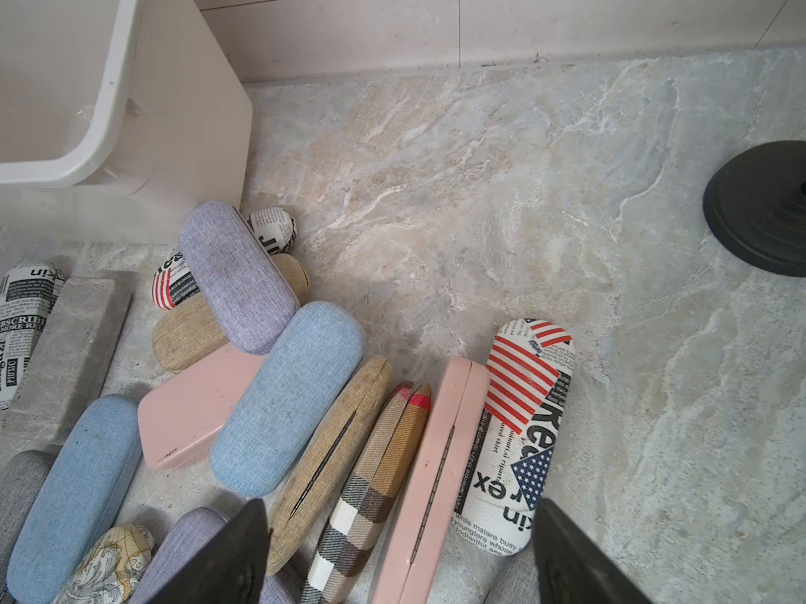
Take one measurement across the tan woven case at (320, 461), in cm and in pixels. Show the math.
True size ≈ 3.2 cm
Edge pixels: (304, 452), (345, 477)
Size in the image = √((345 - 304)² + (477 - 452)²) = 48 px
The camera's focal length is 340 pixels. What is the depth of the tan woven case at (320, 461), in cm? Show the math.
Distance = focal length · true size / size in the image = 340 · 3.2 / 48 = 22.7 cm
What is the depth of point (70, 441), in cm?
31.3
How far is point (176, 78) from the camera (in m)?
0.31
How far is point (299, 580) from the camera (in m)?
0.26
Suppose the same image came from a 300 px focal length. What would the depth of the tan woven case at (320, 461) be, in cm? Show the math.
Distance = focal length · true size / size in the image = 300 · 3.2 / 48 = 20.0 cm
